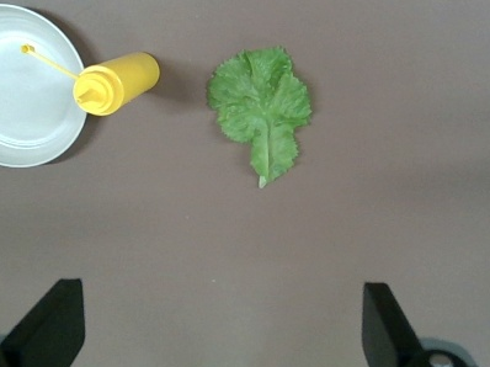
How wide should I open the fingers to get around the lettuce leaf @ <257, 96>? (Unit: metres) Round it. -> 0.11 metres
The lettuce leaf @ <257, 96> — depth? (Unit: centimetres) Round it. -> 57 centimetres
